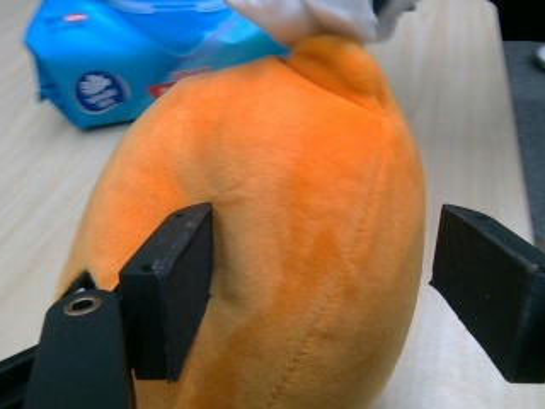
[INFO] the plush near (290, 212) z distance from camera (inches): 3.9
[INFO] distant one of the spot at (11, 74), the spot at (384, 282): spot at (11, 74)
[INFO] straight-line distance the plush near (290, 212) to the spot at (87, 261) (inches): 2.1
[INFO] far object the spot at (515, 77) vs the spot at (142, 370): spot at (515, 77)
